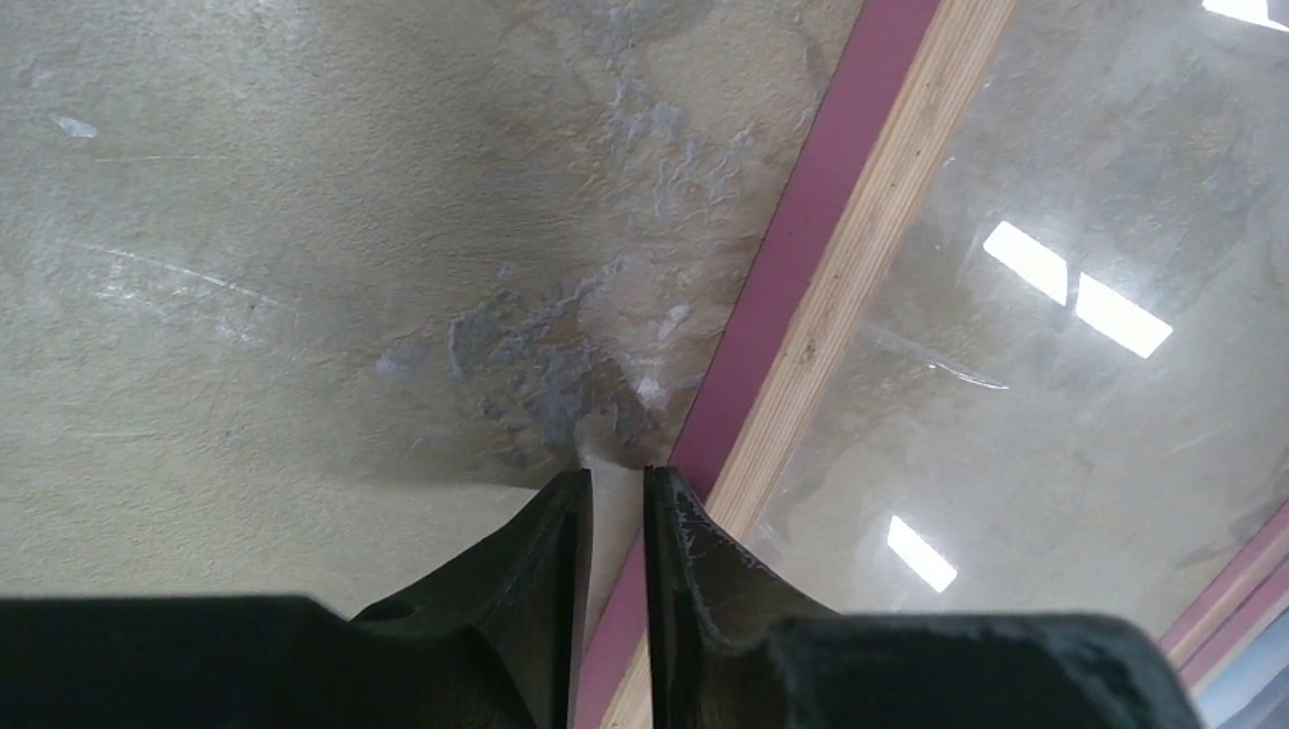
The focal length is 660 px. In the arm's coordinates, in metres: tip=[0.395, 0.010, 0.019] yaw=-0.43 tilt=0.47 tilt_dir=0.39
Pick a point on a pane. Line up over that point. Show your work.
Pane: pixel (1035, 470)
Spot straight below the gripper: (612, 465)
Error right in the image ≈ 0.144 m
Error up in the image ≈ -0.036 m
Image right, in the arm's axes = (cos(yaw), sin(yaw)) = (cos(-0.43), sin(-0.43)) = (0.909, -0.417)
Image up, in the arm's axes = (-sin(yaw), cos(yaw)) = (0.417, 0.909)
Move = error right * image right + error up * image up = 0.144 * (0.909, -0.417) + (-0.036) * (0.417, 0.909) = (0.116, -0.093) m
Target = tip + move = (0.395, 0.010) + (0.116, -0.093) = (0.511, -0.083) m
Length of the move = sqrt(0.116^2 + (-0.093)^2) = 0.149 m
Lined up to begin with (within 0.02 m)? 0.149 >= 0.02, so no
